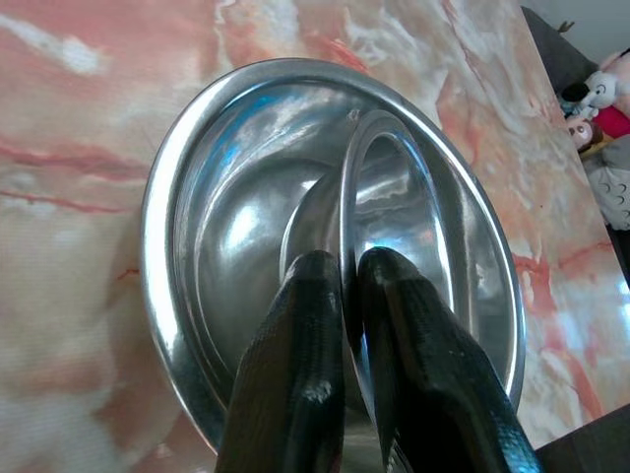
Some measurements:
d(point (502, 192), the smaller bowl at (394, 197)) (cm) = 16.7
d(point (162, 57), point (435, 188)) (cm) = 13.6
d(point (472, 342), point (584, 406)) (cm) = 28.7
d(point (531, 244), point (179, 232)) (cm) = 27.7
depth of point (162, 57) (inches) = 6.7
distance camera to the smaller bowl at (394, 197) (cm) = 18.3
